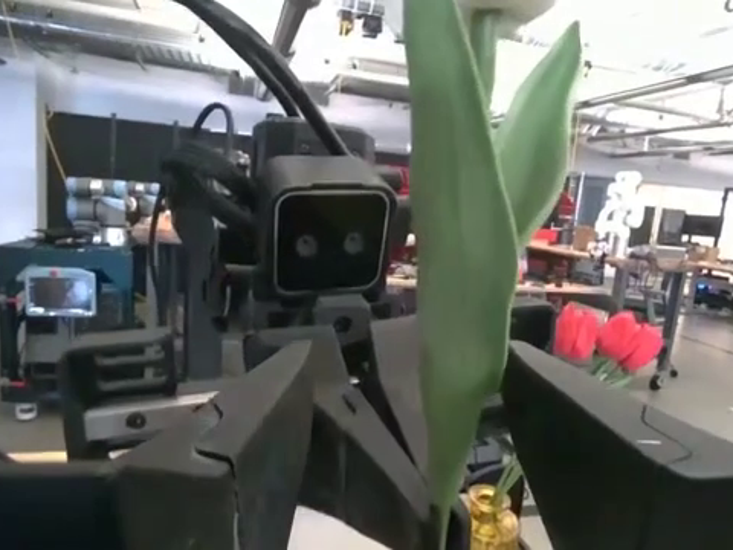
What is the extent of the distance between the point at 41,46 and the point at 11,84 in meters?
0.427

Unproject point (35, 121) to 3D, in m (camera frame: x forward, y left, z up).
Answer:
(4.216, 2.879, 1.336)

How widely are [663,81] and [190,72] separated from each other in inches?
174.95

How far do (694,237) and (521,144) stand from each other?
590.1 cm

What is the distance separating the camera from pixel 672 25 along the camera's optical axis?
4054 mm

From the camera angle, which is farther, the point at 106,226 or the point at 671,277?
the point at 671,277

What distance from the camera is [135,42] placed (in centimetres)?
426.9

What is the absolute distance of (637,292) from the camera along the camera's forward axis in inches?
153.61

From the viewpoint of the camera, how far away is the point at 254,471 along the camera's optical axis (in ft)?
0.220

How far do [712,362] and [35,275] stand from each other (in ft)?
16.779

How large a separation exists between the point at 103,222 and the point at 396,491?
260.9 centimetres

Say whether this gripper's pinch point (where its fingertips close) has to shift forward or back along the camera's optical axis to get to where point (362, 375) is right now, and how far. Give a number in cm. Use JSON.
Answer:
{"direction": "forward", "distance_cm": 7.4}

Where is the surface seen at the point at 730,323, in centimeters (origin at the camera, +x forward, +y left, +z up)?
(571.5, -426.3, -56.3)

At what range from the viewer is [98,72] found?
4.308 metres

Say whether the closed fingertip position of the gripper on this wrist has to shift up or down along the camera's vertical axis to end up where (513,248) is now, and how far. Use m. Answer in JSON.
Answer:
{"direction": "up", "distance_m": 0.024}

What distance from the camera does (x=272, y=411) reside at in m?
0.074

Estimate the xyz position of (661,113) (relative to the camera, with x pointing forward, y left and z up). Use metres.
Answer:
(4.878, -2.946, 1.607)

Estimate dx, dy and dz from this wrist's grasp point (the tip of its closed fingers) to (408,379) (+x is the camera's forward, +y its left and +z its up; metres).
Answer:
(0.047, -0.003, -0.014)

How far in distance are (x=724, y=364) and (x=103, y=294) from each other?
193.53 inches

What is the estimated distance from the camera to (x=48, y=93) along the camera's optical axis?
13.861ft

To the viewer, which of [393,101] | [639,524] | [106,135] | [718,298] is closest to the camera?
[639,524]

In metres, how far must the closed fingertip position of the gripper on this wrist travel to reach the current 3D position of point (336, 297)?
0.095

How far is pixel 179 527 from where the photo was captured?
46mm

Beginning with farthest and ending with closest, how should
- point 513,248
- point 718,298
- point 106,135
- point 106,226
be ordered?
point 718,298 → point 106,135 → point 106,226 → point 513,248

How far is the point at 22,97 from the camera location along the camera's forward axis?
4.174 m

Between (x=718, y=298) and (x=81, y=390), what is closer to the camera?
(x=81, y=390)

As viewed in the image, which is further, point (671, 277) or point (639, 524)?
point (671, 277)
